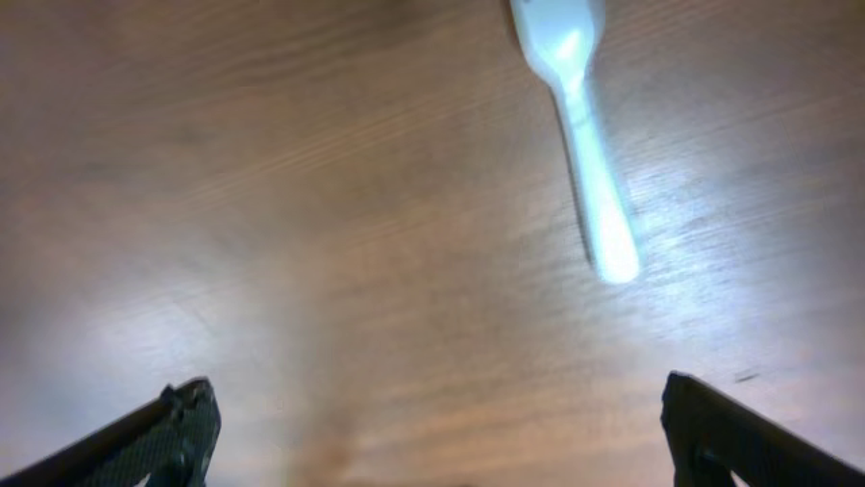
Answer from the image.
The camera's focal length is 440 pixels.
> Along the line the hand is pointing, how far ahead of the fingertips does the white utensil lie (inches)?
4.0 inches
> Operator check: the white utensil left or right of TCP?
Right
